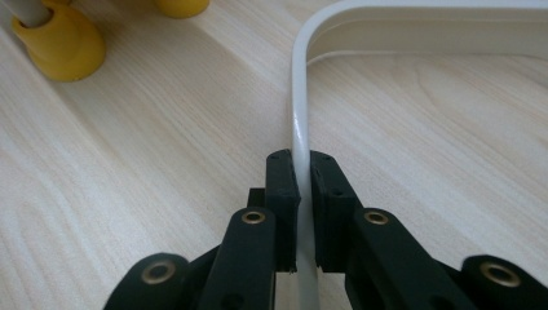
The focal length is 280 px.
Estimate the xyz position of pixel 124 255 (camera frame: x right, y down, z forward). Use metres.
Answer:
(-0.061, 0.041, 0.114)

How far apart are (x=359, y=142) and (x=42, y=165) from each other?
0.498ft

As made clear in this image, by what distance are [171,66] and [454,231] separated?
0.16 meters

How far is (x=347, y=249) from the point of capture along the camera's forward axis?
0.08 metres

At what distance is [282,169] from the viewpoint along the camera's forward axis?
9.1cm

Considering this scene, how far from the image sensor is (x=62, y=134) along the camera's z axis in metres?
0.14

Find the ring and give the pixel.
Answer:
[297, 116]

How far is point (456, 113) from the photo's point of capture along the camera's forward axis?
146mm

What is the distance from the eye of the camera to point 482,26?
0.14 metres

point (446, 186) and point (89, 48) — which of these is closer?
point (446, 186)

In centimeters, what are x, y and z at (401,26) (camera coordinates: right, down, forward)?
(6.5, -6.5, 14.2)

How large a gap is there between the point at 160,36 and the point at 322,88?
0.335 feet

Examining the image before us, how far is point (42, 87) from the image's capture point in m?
0.15

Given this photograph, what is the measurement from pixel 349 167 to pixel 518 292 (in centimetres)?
8.5

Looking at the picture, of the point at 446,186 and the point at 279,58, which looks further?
the point at 279,58

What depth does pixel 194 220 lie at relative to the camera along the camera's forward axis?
0.12 m

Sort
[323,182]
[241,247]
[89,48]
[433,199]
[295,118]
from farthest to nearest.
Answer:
[89,48] → [433,199] → [295,118] → [323,182] → [241,247]

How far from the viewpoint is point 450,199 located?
0.411 feet
